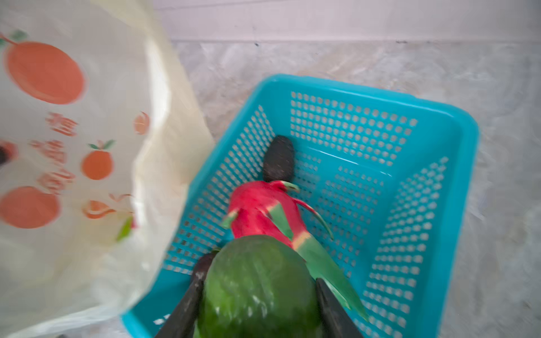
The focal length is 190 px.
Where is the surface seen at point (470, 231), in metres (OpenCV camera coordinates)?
(0.263, 0.064, 0.239)

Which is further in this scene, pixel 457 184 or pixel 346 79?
pixel 346 79

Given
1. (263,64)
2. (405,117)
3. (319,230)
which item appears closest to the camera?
(405,117)

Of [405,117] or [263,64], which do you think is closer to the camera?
[405,117]

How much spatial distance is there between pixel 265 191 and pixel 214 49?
522 mm

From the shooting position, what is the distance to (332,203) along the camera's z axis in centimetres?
29.5

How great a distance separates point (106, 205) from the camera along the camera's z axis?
0.282 m

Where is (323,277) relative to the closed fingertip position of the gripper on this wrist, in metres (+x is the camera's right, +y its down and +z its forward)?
(0.062, 0.048, 0.102)

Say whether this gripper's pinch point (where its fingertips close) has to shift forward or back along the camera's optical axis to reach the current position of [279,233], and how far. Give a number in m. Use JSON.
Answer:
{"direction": "forward", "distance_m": 0.111}

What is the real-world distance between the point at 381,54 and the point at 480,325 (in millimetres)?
443

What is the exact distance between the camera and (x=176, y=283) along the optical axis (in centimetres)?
25.2

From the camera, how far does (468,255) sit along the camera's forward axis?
23.1 cm

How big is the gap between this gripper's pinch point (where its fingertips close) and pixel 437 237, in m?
0.165

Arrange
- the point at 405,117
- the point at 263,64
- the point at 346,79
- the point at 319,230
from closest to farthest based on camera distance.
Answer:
the point at 405,117, the point at 319,230, the point at 346,79, the point at 263,64

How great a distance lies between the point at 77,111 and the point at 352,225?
1.266 feet

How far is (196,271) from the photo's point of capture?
25.9 cm

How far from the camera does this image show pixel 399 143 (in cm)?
24.9

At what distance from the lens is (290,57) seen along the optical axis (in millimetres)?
472

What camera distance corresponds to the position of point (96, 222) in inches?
10.51

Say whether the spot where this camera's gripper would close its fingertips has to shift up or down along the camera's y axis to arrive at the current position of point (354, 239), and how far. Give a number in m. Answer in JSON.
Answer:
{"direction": "down", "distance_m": 0.033}

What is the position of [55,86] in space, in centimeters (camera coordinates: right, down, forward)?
(-22.8, -9.3, 20.7)

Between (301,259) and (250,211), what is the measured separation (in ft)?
0.448

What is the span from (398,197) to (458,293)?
11.5cm

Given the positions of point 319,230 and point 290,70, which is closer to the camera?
point 319,230

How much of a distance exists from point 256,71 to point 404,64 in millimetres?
319

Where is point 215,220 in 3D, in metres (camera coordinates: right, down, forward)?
(-0.071, 0.060, 0.281)

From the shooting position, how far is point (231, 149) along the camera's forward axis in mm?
269
